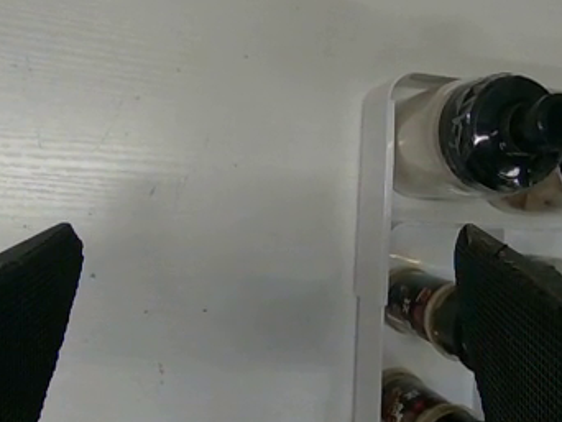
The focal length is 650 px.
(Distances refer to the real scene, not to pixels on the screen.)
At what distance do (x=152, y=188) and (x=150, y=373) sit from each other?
4.16 inches

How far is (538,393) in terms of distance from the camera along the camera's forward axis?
97 mm

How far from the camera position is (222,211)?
1.258 ft

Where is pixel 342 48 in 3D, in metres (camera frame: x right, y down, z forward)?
(0.039, -0.102, 0.398)

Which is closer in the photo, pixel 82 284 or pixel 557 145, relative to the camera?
pixel 557 145

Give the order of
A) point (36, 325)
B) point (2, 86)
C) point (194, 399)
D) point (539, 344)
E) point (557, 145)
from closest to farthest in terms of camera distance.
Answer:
point (539, 344), point (36, 325), point (557, 145), point (2, 86), point (194, 399)

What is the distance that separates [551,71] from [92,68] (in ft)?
0.987

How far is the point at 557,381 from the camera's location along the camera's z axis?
9.0 cm

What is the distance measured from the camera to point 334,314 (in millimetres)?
401

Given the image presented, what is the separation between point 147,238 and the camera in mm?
374

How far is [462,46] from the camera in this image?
41.7 cm

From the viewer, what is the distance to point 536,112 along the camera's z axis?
0.272 m

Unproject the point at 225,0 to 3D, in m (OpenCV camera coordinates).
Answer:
(-0.033, -0.127, 0.381)

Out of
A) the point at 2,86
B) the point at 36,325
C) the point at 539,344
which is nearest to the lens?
the point at 539,344

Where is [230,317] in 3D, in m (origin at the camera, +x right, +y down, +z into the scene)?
(-0.029, 0.062, 0.386)

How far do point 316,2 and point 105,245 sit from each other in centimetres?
19.4

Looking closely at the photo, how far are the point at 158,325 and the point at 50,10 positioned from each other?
0.622 ft

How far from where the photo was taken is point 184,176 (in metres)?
0.378

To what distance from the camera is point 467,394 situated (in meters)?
0.419

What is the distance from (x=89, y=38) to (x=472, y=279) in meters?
0.297

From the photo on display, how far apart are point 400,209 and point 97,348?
19.7 cm

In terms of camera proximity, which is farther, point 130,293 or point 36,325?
point 130,293
